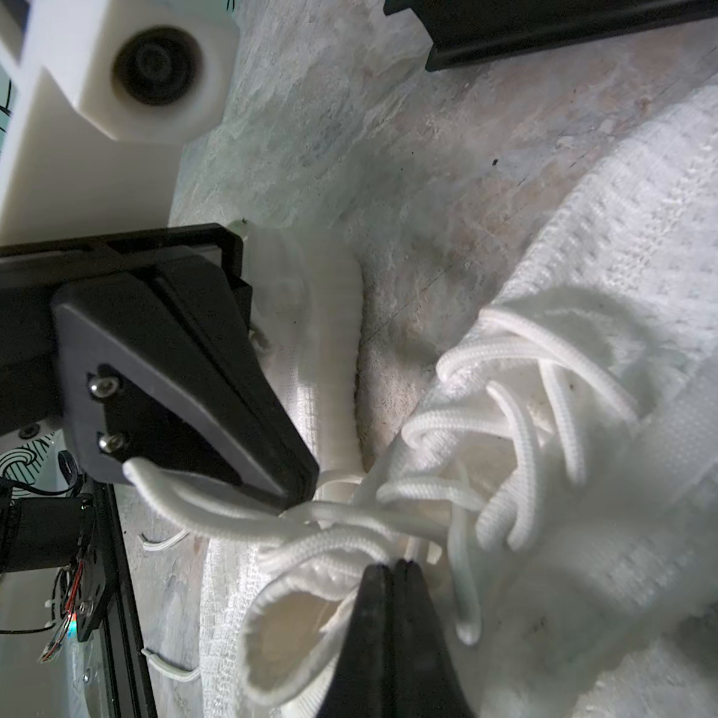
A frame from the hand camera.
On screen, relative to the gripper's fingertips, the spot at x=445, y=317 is higher.
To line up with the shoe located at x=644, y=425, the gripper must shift right.
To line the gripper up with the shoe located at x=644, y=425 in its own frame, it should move 5.9 centimeters to the right and 3.2 centimeters up.
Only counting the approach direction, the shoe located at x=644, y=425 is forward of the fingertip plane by 1.5 centimeters.
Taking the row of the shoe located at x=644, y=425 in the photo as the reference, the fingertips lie below it.
